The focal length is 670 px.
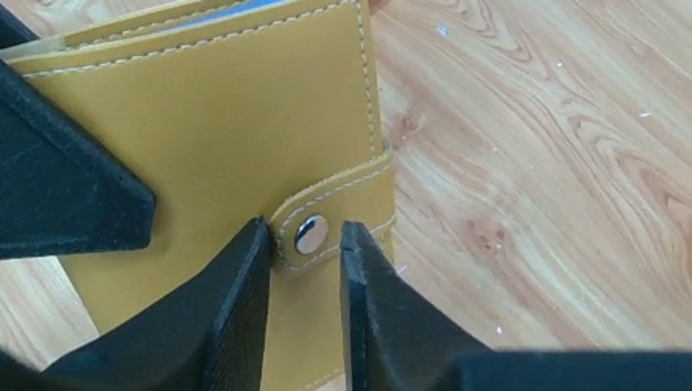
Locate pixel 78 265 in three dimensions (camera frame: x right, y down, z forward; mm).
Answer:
(-55, 14, 138)

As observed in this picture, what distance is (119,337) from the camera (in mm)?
85

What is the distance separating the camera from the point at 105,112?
12.2 centimetres

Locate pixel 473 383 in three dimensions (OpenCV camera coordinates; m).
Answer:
(0.006, 0.009, 0.034)

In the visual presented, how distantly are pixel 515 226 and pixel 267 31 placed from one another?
0.326 meters

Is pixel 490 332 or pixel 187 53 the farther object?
pixel 490 332

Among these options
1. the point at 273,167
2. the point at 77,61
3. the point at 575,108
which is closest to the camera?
the point at 77,61

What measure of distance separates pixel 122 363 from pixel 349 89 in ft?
0.261

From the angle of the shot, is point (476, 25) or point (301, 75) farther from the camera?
point (476, 25)

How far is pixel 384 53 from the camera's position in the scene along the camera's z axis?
0.458m

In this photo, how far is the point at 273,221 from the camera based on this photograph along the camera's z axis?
0.465 ft

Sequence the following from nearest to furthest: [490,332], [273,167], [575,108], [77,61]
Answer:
[77,61]
[273,167]
[490,332]
[575,108]

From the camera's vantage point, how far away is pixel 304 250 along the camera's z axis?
0.484ft

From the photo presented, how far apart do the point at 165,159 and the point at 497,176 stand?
33.0cm

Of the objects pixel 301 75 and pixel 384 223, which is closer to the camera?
pixel 301 75

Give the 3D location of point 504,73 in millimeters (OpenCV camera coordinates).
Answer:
(107, -83, 452)

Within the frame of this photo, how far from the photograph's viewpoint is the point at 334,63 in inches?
5.25

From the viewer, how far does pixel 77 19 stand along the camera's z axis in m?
0.472

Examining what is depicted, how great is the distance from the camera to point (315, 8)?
12.7 centimetres

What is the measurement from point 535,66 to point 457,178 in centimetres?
9.8

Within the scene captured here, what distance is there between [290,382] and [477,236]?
27.6cm

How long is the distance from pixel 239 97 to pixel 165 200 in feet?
0.085

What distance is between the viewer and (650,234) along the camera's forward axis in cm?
42.0
